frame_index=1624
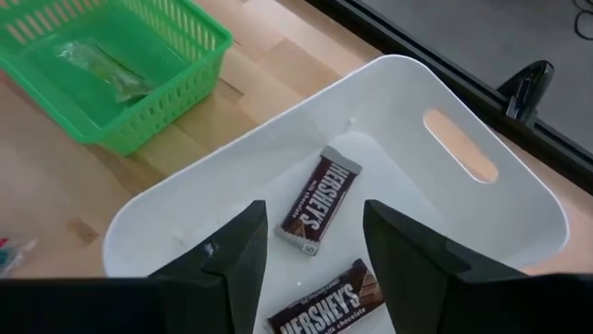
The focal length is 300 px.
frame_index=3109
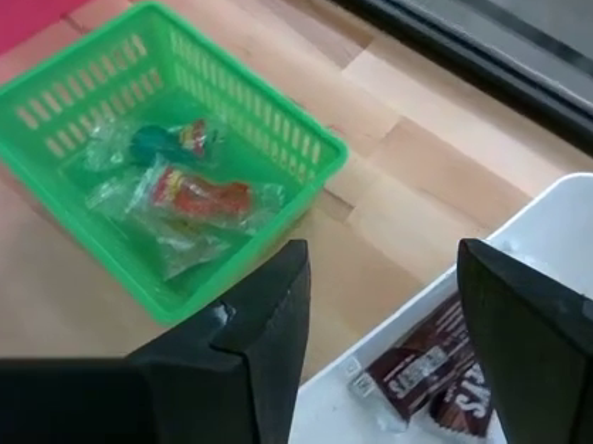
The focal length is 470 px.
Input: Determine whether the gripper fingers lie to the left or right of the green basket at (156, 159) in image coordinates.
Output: right
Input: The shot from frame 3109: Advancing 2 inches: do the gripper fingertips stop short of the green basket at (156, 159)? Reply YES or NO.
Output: YES
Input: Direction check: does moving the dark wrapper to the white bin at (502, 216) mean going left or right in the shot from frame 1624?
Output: right
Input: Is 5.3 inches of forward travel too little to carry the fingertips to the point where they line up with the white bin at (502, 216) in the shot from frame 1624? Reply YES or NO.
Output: NO
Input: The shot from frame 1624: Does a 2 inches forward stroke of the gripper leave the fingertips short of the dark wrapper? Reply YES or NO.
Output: YES
